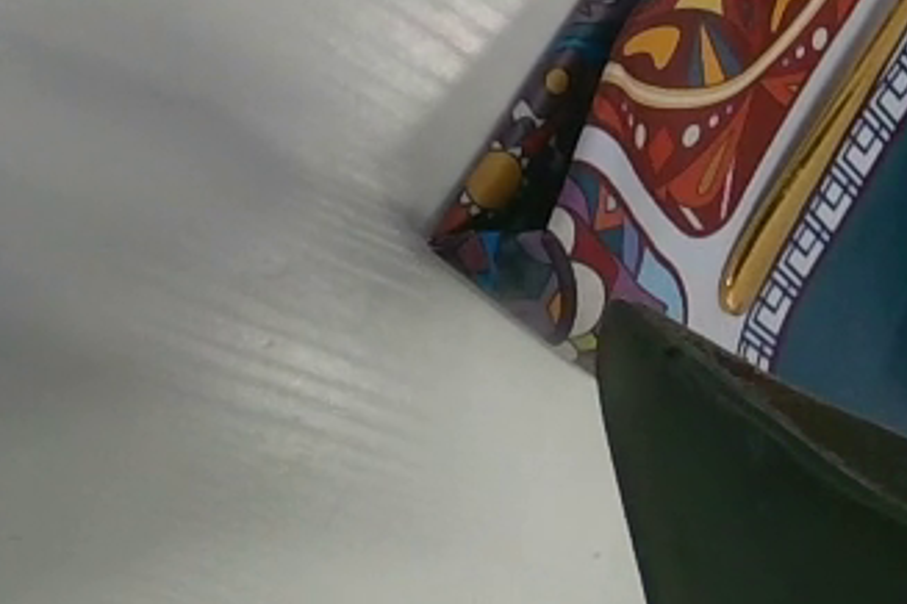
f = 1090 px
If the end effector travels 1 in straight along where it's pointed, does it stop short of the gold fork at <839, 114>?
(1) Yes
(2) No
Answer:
1
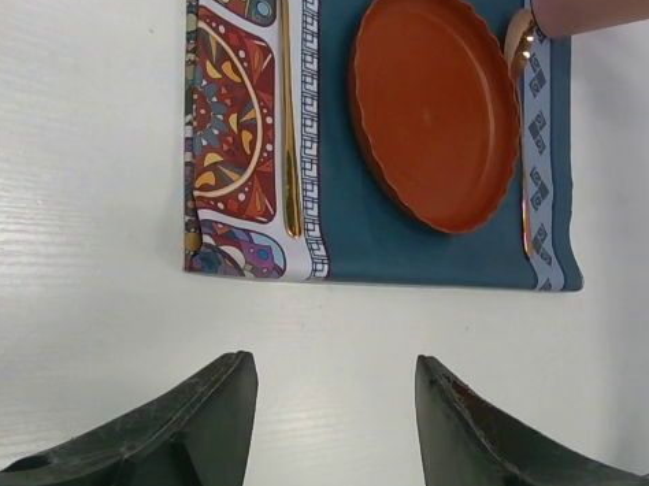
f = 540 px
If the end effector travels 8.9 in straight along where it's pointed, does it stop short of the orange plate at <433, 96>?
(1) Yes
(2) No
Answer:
1
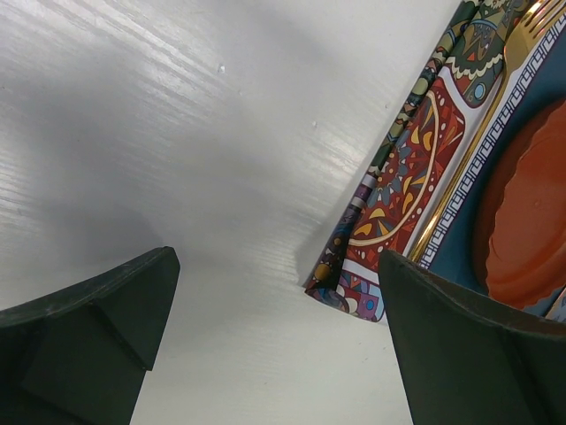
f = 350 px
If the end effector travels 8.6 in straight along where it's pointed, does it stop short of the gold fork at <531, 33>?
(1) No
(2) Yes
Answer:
1
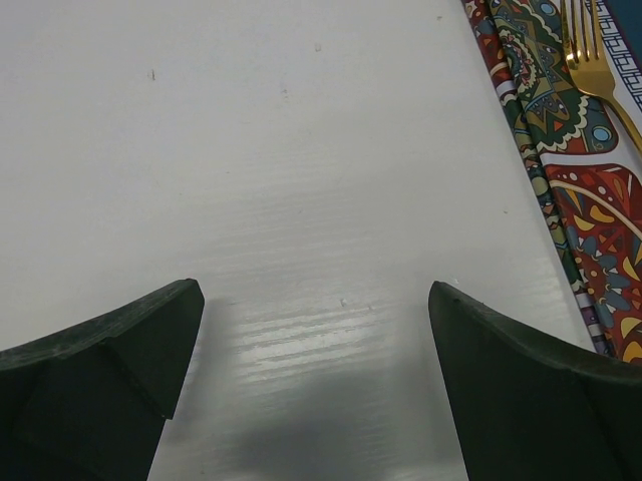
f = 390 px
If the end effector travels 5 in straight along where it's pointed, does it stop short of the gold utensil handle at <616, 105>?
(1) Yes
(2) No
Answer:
2
